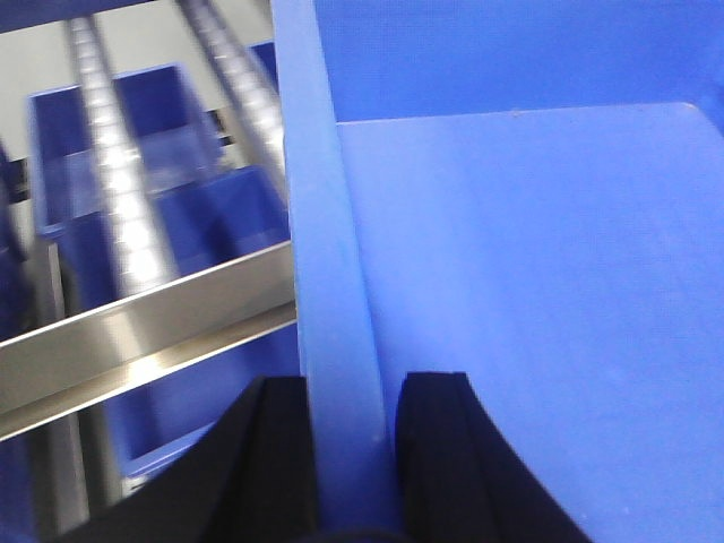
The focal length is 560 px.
Operator: Give the 3D distance separating pixel column 657, row 108 and pixel column 365, row 213. Reply in plain English.
Robot: Approximately 0.220m.
Operator: Which sits further from the lens, pixel column 525, row 412 or pixel column 657, row 108? Reply in plain English.
Robot: The farther one is pixel column 657, row 108.
Operator: I'd like to know which is nearer the camera: pixel column 539, row 363 or pixel column 365, row 213. Reply in plain English.
Robot: Pixel column 539, row 363 is in front.
Operator: Please report the distance between the lens and pixel column 689, row 140. Reply in plain English.
Robot: About 0.379m.
